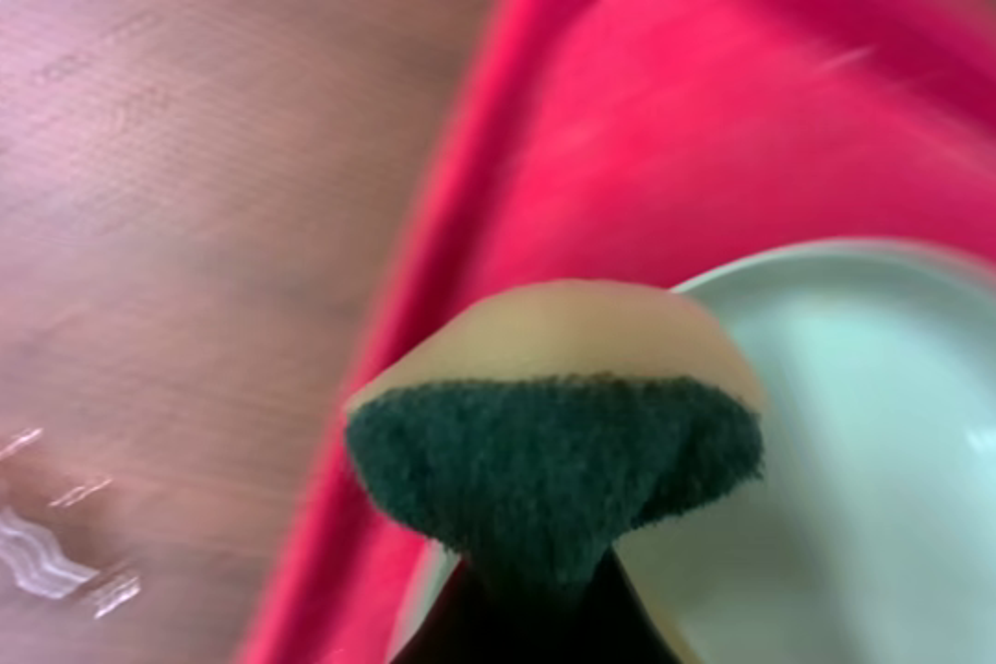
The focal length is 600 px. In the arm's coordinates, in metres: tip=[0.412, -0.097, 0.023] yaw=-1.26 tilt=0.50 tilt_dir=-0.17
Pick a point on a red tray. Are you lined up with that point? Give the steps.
Red tray: at (692, 131)
Spot straight below the gripper: (537, 545)
Gap right in the image ~ 0.041 m
Gap up in the image ~ 0.079 m
Image right, in the arm's axes = (cos(yaw), sin(yaw)) = (cos(-1.26), sin(-1.26)) = (0.306, -0.952)
Image up, in the arm's axes = (-sin(yaw), cos(yaw)) = (0.952, 0.306)
Move = gap right * image right + gap up * image up = 0.041 * (0.306, -0.952) + 0.079 * (0.952, 0.306) = (0.088, -0.015) m
New position = tip + move = (0.412, -0.097) + (0.088, -0.015) = (0.500, -0.112) m
Length of the move = sqrt(0.088**2 + (-0.015)**2) = 0.089 m
Lined up (within 0.02 m)? 0.089 >= 0.02, so no
